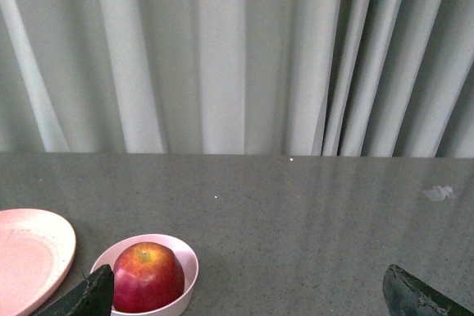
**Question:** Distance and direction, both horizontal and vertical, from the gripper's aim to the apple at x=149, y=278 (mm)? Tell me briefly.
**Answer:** Shift 80 mm to the left and 160 mm down.

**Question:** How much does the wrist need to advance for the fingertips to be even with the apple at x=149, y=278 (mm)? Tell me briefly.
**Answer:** 166 mm more.

